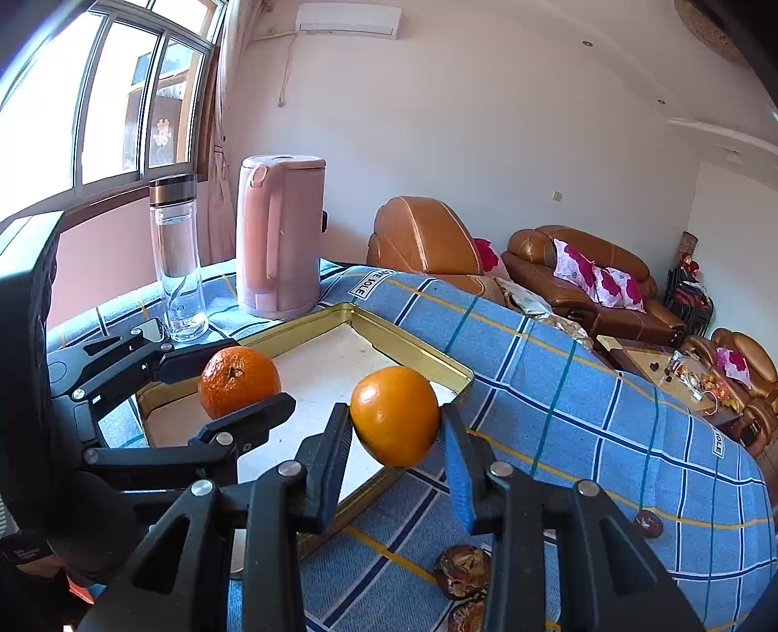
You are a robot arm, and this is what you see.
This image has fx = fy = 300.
### Ignore everything else; how wide is the smooth orange fruit near <395, 413>? [centimeters]
~3.1 cm

### What's the straight distance from the brown wrinkled fruit near <463, 567> over to the pink kettle near <282, 189>? [centimeters]
~40.4 cm

### From where this photo was taken, how far away is the smooth orange fruit near <395, 413>? [centimeters]
~10.1 cm

### what is distance of the brown wrinkled fruit near <463, 567> to the camera
[centimeters]
~14.8 cm

### What depth would a depth sensor at the camera report for the pink kettle? [centimeters]
~30.8 cm

